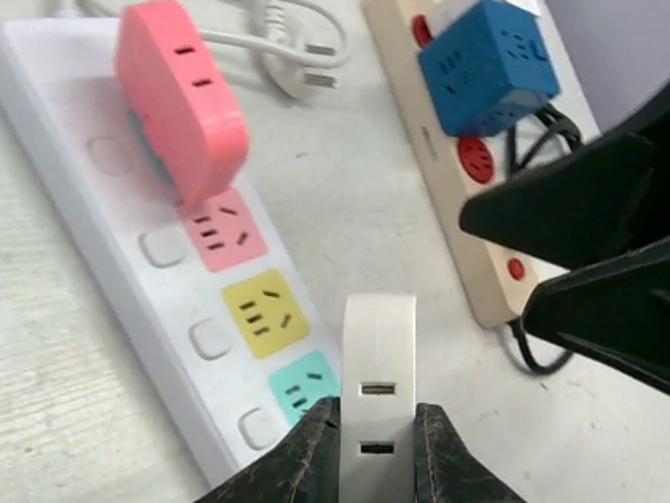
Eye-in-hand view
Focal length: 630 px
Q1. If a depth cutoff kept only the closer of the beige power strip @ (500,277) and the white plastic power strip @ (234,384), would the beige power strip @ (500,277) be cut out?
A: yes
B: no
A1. A: yes

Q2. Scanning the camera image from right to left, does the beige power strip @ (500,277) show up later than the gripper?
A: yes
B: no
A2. B: no

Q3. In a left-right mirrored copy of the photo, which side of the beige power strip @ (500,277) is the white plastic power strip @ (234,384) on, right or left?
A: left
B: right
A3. B: right

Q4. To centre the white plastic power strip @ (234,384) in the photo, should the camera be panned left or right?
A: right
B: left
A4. B: left

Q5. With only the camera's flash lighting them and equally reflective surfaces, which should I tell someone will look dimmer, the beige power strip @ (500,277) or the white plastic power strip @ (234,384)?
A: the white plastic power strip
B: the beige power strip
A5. B: the beige power strip

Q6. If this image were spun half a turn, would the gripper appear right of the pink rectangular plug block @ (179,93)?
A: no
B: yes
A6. A: no

